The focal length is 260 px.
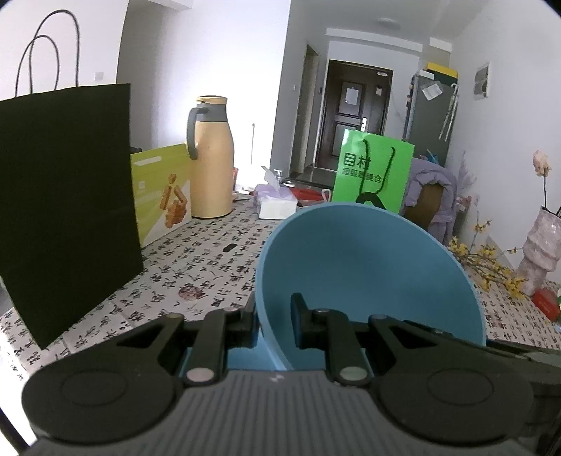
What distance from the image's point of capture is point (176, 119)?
3252 millimetres

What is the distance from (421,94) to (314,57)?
6.658ft

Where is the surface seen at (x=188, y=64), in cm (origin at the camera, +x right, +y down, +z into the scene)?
(-119.8, -227.1, 285.1)

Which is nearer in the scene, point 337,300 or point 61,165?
point 337,300

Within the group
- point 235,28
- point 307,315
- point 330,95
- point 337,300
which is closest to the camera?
point 307,315

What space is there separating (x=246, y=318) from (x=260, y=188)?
701 millimetres

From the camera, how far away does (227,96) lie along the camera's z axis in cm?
288.9

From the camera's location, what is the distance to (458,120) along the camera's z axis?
233.0cm

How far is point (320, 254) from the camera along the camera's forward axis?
0.20 m

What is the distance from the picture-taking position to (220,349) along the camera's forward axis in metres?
0.07

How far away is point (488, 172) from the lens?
153.9 cm

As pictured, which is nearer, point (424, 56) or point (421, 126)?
point (421, 126)

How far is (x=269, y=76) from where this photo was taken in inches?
103.50

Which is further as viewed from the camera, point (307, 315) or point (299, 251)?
point (299, 251)

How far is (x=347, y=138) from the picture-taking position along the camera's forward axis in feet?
1.98

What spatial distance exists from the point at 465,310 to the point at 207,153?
0.63 metres

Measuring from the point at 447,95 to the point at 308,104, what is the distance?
2.33 metres

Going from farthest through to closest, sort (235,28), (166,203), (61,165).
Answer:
(235,28) → (166,203) → (61,165)

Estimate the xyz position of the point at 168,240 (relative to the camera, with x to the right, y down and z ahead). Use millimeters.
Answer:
(-257, 17, 582)

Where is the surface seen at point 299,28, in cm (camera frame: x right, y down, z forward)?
(27.5, -263.9, 260.5)

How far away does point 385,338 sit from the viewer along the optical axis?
0.08 meters

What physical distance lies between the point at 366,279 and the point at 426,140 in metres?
3.30

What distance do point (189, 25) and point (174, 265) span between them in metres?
3.71
